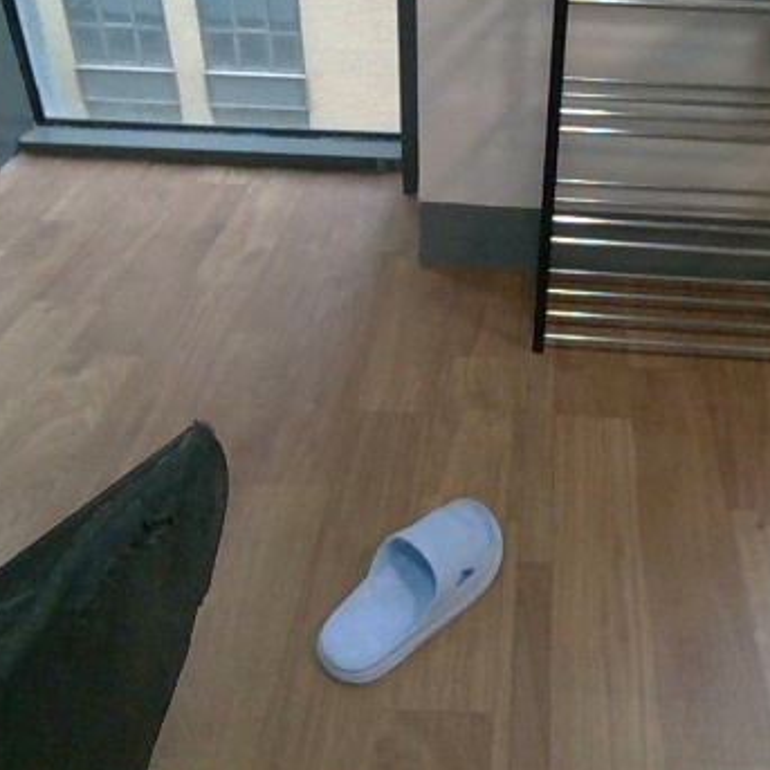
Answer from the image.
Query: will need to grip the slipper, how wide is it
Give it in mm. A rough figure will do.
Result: Approx. 92 mm.
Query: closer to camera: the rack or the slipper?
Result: The slipper.
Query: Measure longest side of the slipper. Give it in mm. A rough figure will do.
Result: Approx. 204 mm.
